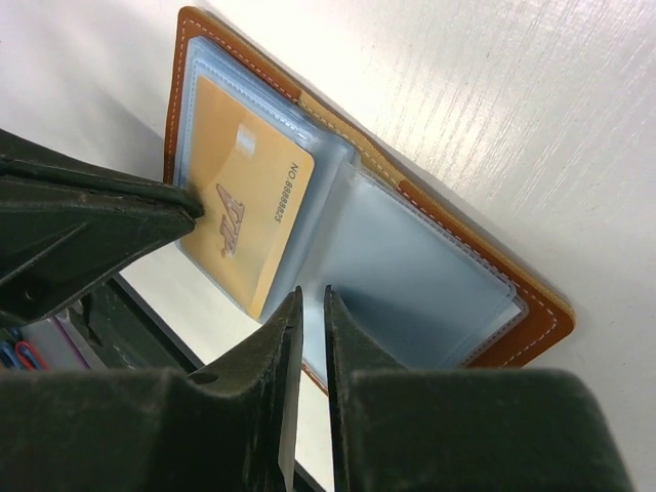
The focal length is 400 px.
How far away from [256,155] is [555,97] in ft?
0.288

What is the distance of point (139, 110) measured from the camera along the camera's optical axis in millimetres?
196

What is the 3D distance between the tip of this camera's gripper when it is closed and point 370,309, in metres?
0.022

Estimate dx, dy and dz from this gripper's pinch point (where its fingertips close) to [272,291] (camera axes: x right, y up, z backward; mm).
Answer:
(-18, 2, -13)

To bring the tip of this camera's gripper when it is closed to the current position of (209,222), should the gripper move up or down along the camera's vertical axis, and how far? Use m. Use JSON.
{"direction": "up", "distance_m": 0.030}

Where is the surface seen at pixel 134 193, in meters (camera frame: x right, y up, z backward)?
(-0.076, 0.021, -0.156)

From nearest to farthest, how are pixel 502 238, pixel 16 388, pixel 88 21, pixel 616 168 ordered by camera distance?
1. pixel 16 388
2. pixel 616 168
3. pixel 502 238
4. pixel 88 21

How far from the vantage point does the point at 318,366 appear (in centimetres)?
17.4

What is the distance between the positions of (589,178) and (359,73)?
0.067 meters

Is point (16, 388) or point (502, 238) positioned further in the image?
point (502, 238)

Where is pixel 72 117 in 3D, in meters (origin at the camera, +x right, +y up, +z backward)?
(-0.159, 0.080, -0.244)

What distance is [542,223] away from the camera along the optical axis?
0.101m

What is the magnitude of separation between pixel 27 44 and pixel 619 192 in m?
0.317

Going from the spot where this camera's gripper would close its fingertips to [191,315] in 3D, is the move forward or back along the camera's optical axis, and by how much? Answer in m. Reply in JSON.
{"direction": "forward", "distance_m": 0.095}

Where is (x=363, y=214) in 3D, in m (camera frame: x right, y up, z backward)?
(0.010, 0.011, -0.128)

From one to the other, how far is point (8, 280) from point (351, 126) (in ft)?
0.453

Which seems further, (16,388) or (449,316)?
(449,316)

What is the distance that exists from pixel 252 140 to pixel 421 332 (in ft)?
0.275

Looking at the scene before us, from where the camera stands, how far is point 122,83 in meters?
0.196

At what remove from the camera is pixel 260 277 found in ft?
0.529

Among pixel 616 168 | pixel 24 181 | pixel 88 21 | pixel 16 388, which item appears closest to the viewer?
pixel 16 388

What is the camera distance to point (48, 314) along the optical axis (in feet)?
0.542

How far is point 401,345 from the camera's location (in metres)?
0.138

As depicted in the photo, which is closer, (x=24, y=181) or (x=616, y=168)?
(x=616, y=168)

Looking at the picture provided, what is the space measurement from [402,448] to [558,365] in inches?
4.04

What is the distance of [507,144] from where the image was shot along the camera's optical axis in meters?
0.099

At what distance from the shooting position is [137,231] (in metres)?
0.154
